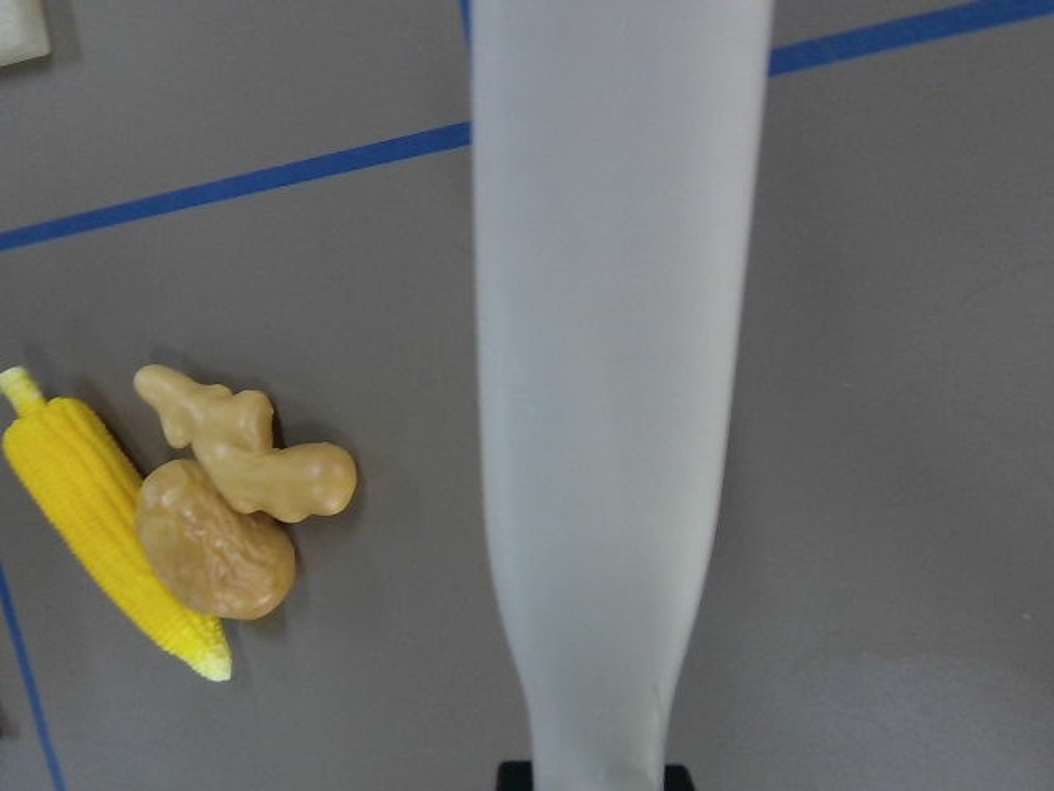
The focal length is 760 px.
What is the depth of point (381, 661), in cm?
42.2
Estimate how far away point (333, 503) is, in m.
0.379
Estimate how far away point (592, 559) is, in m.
0.130
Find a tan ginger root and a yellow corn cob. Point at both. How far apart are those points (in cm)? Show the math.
Tan ginger root: pixel (298, 482), depth ≈ 37.6 cm
Yellow corn cob: pixel (60, 449), depth ≈ 41.0 cm
Gap in the image plane ≈ 14.0 cm
Depth gap = 41.0 - 37.6 = 3.4 cm
Distance = √(gap in the image plane² + depth gap²) = √(14.0² + 3.4²) = 14.4 cm
